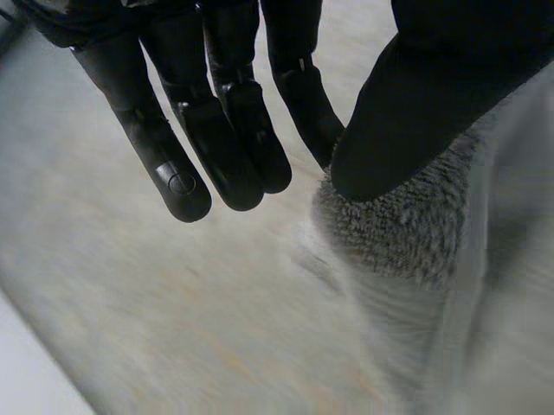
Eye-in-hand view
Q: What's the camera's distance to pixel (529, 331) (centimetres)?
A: 44.0 centimeters
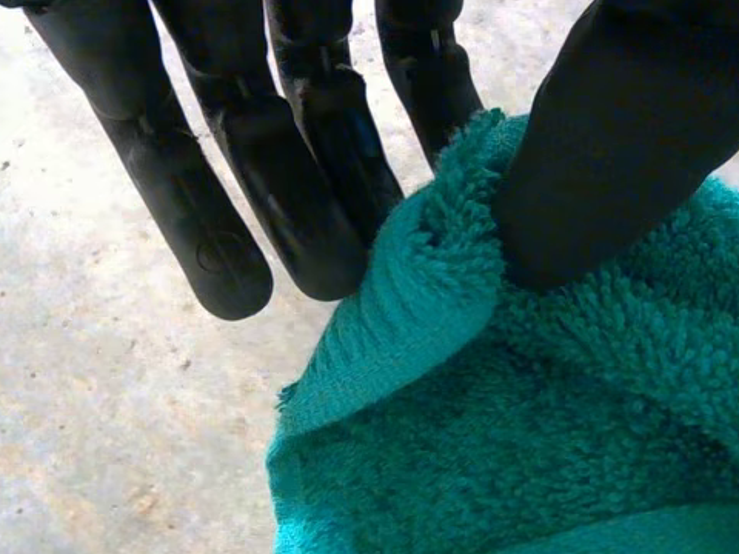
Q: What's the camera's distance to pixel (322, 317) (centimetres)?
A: 67.0 centimeters
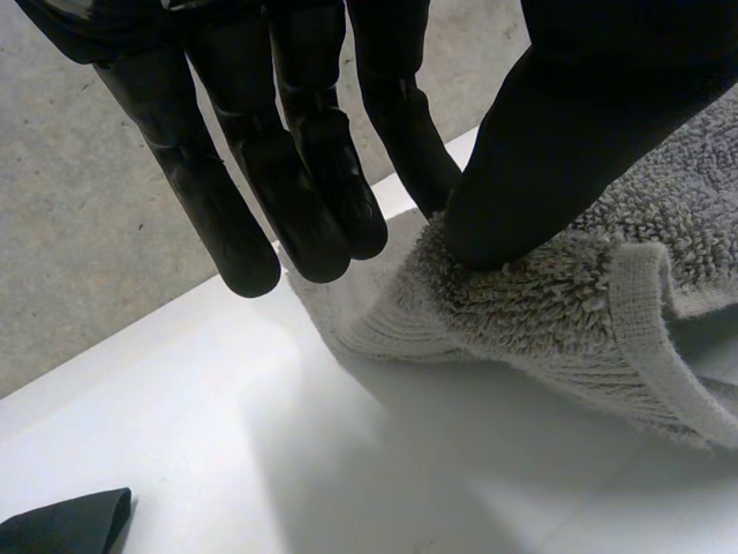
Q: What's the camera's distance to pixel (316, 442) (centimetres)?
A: 21.3 centimeters
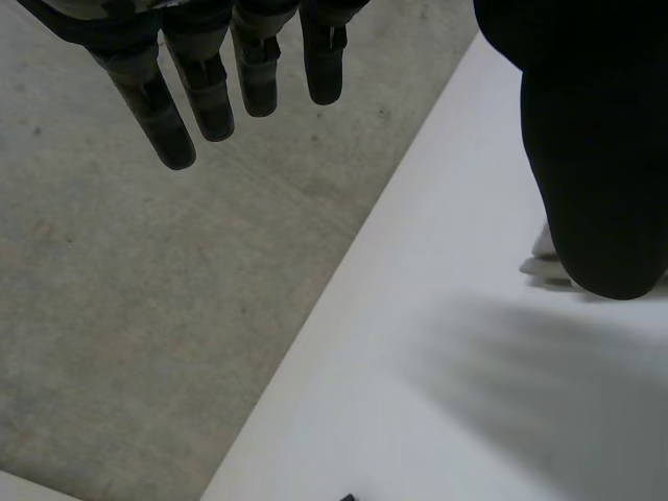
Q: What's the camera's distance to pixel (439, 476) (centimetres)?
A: 26.2 centimeters
